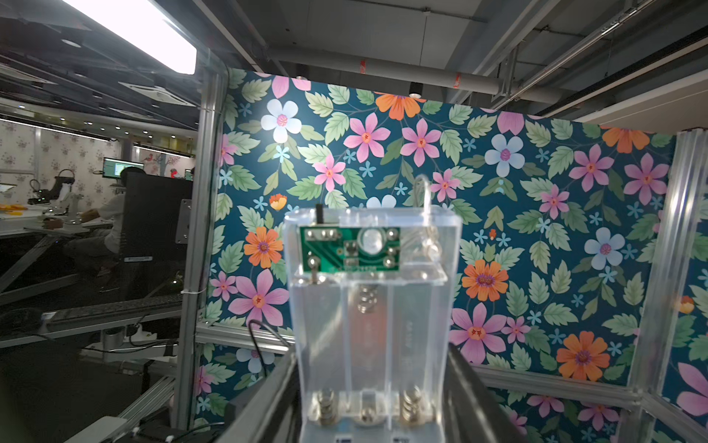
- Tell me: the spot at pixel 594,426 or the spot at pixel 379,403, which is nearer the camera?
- the spot at pixel 379,403
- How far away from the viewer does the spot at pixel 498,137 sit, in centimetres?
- roughly 54.1 centimeters
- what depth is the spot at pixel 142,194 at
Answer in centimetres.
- roughly 59.1 centimeters
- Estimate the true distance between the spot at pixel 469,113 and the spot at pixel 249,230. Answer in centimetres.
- roughly 54.0 centimeters
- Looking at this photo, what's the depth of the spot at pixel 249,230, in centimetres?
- roughly 55.3 centimeters
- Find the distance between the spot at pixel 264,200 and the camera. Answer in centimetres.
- roughly 54.8 centimeters
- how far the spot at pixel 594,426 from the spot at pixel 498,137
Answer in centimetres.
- roughly 66.5 centimeters
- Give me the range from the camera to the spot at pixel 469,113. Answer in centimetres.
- roughly 53.8 centimeters
